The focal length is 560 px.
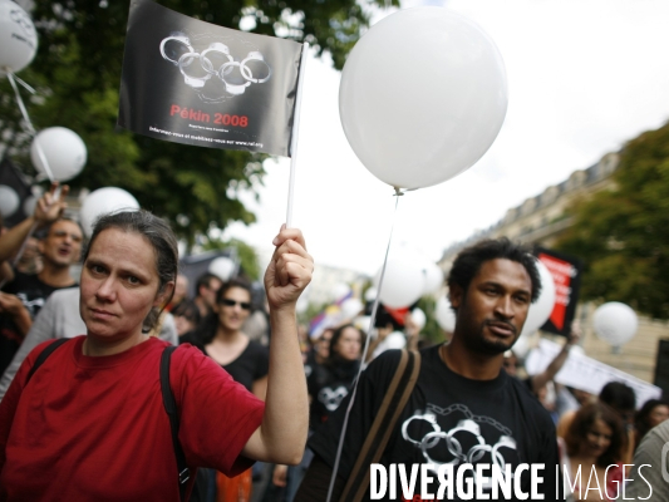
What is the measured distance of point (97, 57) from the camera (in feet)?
19.5

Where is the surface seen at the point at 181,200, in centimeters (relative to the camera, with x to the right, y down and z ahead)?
(-323, -107, 1172)

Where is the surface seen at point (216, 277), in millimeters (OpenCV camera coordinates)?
(-1501, 343, 7065)

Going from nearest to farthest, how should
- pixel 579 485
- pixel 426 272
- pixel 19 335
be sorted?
pixel 19 335 → pixel 579 485 → pixel 426 272

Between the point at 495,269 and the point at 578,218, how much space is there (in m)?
23.4

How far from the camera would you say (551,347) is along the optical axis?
887 centimetres

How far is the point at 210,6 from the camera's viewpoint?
5.68 metres

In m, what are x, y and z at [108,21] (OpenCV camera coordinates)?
(-2.20, -2.23, 5.39)

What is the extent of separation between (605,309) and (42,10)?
806 cm

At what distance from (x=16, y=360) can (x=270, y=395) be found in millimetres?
1746

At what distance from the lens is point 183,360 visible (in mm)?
1785

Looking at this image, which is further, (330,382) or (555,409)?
(555,409)

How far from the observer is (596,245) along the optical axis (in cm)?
2262

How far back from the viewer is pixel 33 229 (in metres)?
2.98

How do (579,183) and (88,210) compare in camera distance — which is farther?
(579,183)

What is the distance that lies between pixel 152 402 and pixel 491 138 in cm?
157

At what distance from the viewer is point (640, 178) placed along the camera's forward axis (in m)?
20.5

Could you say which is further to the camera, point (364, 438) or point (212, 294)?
point (212, 294)

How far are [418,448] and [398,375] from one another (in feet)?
0.94

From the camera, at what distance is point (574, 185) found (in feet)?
147

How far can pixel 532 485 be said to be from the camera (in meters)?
2.24

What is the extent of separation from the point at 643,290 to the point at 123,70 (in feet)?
63.3

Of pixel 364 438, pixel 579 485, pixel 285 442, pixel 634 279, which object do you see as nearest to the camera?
pixel 285 442
